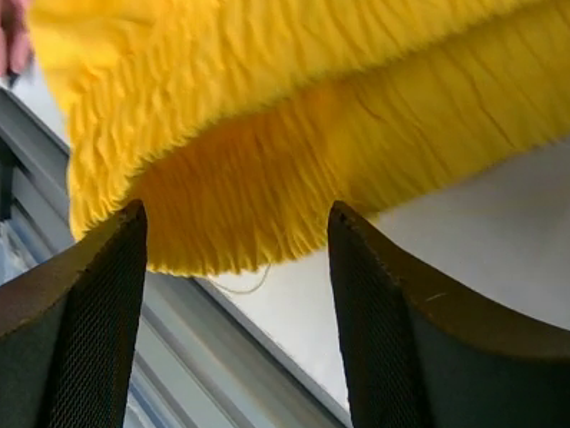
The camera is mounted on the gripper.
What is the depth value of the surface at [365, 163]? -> 15.5 cm
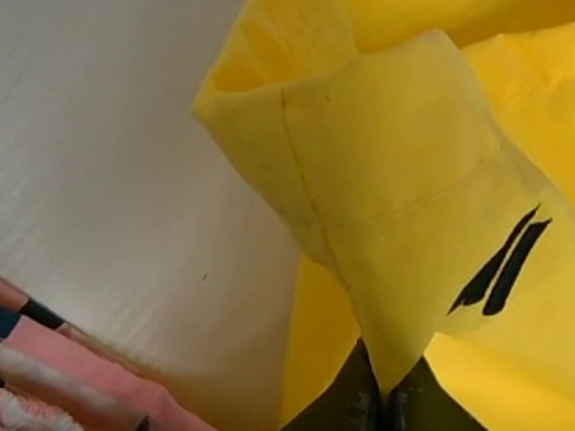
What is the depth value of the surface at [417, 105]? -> 13.7 cm
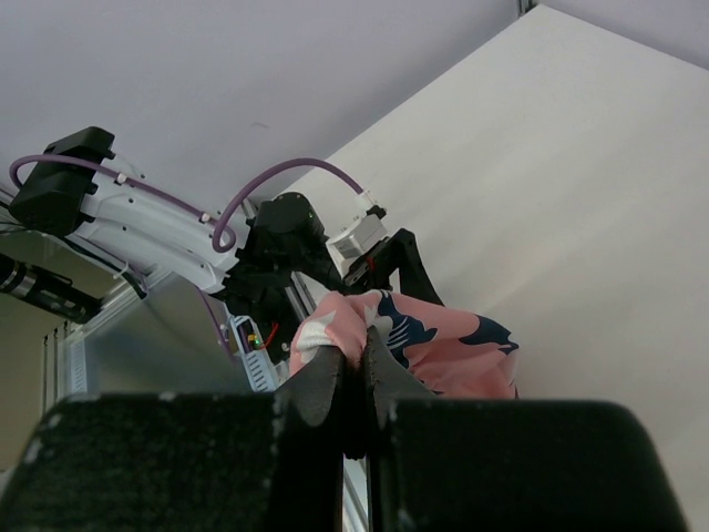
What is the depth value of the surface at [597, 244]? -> 57.2 cm
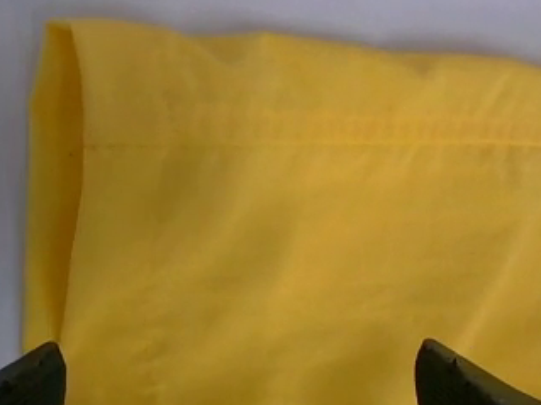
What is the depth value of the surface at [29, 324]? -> 17.2 cm
